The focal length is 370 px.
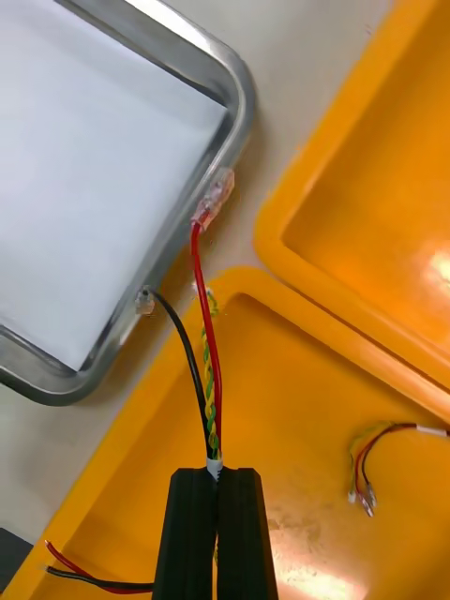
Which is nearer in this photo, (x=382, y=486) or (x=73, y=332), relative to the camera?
(x=73, y=332)

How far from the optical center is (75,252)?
0.262m

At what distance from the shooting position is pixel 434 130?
24.6 cm

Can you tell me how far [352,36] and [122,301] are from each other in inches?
9.24

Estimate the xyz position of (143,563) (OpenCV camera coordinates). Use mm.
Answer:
(-62, 224, 310)

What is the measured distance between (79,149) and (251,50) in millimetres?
132

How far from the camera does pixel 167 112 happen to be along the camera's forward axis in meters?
0.244

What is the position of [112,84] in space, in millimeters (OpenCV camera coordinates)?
(-69, -142, 242)

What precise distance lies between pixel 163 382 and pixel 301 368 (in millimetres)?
114

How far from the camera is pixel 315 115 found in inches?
9.72

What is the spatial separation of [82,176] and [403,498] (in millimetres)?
347

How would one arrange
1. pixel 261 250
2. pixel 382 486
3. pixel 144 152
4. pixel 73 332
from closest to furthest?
pixel 261 250 < pixel 144 152 < pixel 73 332 < pixel 382 486

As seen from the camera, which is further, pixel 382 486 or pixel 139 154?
pixel 382 486

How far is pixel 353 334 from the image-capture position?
205 millimetres

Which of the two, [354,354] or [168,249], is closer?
[354,354]

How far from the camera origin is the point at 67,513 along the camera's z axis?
0.228 metres

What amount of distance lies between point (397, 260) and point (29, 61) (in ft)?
0.928

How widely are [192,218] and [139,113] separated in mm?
89

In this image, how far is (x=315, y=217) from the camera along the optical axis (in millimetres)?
257

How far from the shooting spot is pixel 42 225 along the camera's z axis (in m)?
0.259

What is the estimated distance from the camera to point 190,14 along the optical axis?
0.237 m

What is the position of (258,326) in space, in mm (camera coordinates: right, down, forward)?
(30, 20, 271)

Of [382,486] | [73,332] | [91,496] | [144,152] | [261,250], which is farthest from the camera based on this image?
[382,486]
